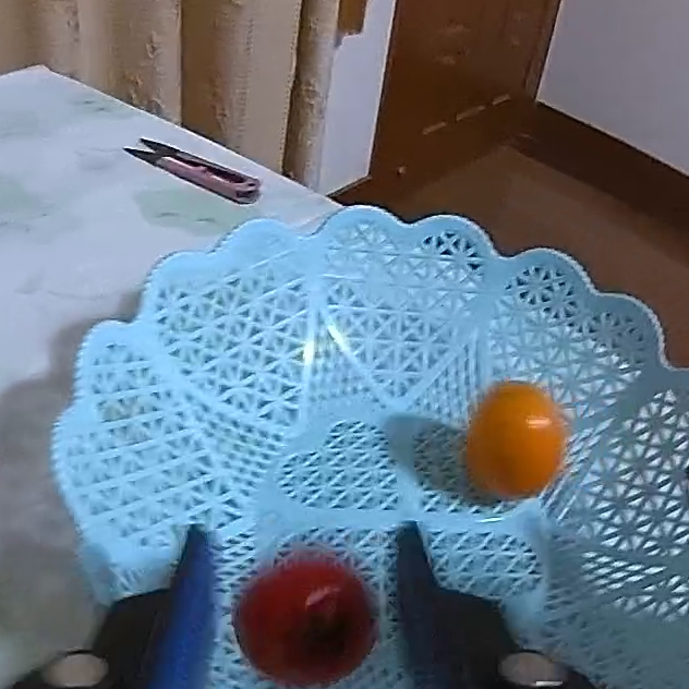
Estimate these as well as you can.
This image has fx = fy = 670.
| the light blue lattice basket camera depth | 23.1cm |
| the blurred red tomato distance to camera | 11.4cm |
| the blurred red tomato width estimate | 2.5cm |
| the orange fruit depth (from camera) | 21.2cm |
